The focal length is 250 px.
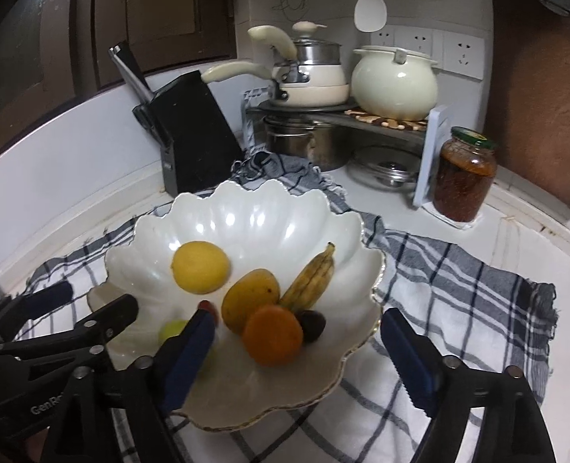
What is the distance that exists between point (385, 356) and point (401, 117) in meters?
0.36

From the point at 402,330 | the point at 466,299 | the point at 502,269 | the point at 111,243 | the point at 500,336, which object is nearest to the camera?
the point at 402,330

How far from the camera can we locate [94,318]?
0.319 ft

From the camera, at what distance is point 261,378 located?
7.01 inches

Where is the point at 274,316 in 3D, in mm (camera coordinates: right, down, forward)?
(-8, 63, 175)

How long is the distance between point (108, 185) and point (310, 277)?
1.512ft

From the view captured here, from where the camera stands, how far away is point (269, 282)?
225 mm

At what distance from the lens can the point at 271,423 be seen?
0.507 ft

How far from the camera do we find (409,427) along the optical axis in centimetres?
13.1

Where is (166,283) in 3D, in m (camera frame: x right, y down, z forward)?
(-0.143, 0.061, 0.268)

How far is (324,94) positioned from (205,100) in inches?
8.55

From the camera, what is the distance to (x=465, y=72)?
303 mm

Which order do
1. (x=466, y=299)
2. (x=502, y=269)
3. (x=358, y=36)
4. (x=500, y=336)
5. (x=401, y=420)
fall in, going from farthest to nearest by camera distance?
(x=358, y=36)
(x=502, y=269)
(x=466, y=299)
(x=500, y=336)
(x=401, y=420)

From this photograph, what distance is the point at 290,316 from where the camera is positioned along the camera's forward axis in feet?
0.58

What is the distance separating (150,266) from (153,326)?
0.08 m

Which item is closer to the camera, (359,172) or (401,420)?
(401,420)

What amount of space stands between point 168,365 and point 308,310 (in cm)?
15.3

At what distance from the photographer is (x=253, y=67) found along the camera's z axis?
0.35 metres

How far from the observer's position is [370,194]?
1.394ft

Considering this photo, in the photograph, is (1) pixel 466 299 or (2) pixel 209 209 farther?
(2) pixel 209 209

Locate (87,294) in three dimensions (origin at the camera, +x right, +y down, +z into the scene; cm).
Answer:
(-19.1, 5.7, 17.7)

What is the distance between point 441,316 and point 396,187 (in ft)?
0.97

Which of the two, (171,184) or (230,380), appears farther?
(171,184)
